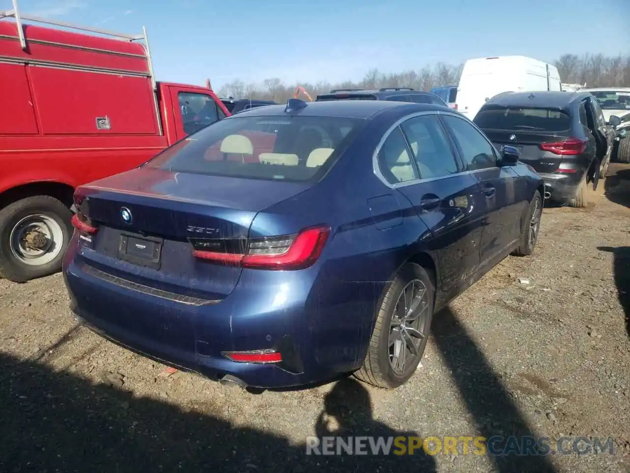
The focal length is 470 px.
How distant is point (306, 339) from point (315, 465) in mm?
645

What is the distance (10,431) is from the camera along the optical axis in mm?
2383

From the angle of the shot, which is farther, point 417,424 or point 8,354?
point 8,354

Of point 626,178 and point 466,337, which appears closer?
point 466,337

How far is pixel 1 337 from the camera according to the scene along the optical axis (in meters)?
3.36

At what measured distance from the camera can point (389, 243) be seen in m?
2.48

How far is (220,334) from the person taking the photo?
2070 mm

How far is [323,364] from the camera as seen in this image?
2.23 m

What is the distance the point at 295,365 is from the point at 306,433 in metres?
0.53

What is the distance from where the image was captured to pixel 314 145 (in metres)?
2.73

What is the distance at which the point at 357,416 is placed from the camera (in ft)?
8.49

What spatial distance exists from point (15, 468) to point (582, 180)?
24.6 ft

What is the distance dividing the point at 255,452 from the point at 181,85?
198 inches

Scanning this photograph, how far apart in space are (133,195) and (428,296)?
1.85 m

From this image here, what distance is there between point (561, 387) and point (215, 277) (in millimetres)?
2209

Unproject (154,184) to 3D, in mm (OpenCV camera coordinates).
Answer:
(-870, -284, 2541)

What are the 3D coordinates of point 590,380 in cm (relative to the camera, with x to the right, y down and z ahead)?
(172, 90, 293)

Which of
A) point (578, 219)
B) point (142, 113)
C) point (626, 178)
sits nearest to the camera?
point (142, 113)

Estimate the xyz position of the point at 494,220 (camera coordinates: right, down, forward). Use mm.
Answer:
(1471, -131, 3850)

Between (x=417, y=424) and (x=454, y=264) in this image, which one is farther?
(x=454, y=264)

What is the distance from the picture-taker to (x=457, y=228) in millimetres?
3186

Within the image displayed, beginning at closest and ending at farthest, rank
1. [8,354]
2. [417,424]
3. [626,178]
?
1. [417,424]
2. [8,354]
3. [626,178]

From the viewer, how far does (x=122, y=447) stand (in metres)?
2.31
